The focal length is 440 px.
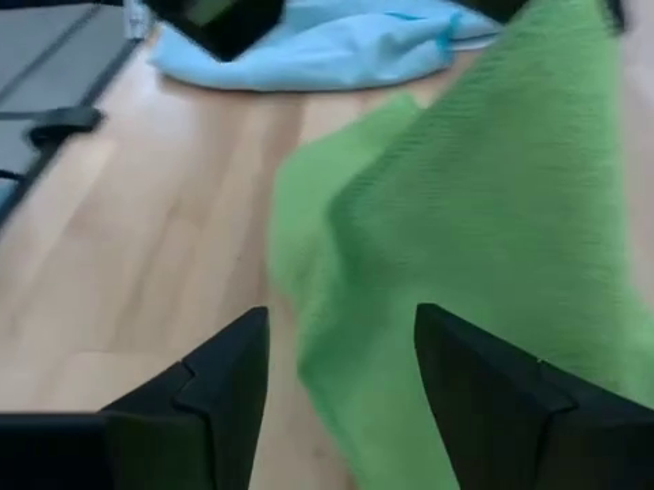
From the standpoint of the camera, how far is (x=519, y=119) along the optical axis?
11.5cm

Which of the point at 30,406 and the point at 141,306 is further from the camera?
the point at 141,306

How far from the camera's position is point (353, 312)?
0.156m

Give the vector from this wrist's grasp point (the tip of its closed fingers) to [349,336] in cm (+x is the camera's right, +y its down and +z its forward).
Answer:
(0.4, 1.4, 4.8)

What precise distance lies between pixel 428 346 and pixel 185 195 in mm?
221

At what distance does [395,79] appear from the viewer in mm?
344

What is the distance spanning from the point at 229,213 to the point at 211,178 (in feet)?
0.123

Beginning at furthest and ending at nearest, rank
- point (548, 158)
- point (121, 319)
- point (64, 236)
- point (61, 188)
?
point (61, 188) → point (64, 236) → point (121, 319) → point (548, 158)

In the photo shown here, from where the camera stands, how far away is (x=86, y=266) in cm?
24.5

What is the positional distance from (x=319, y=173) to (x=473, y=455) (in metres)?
0.199

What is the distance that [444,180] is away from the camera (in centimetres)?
13.0

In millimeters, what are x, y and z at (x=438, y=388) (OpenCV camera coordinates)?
(23, 30, 93)

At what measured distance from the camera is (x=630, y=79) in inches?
12.91

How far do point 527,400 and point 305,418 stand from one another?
0.133 m

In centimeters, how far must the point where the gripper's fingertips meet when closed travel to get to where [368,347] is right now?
5.2

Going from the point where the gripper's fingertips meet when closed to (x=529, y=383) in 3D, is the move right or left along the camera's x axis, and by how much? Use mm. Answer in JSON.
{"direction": "right", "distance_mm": 27}

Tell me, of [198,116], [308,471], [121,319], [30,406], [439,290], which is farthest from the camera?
[198,116]

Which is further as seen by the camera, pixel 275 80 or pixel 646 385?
pixel 275 80

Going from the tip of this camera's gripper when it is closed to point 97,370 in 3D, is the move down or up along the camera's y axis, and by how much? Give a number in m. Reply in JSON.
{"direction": "down", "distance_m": 0.041}

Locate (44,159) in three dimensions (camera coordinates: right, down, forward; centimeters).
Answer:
(-21.3, -6.4, 31.8)

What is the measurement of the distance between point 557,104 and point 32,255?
27.8 cm

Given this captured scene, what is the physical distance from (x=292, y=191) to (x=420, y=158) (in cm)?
13.5

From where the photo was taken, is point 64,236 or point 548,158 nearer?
point 548,158

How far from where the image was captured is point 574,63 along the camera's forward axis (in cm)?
10.5

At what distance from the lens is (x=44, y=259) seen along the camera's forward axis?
0.251 meters

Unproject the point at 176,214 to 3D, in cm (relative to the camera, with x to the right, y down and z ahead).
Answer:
(-9.4, -1.9, 26.9)

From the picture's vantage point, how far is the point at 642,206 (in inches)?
9.77
